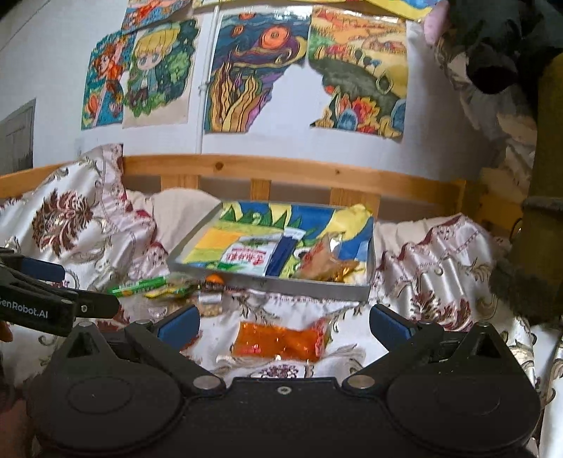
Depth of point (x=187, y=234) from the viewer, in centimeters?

50.6 cm.

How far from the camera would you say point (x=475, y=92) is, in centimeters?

34.5 cm.

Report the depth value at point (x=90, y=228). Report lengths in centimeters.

45.8 cm.

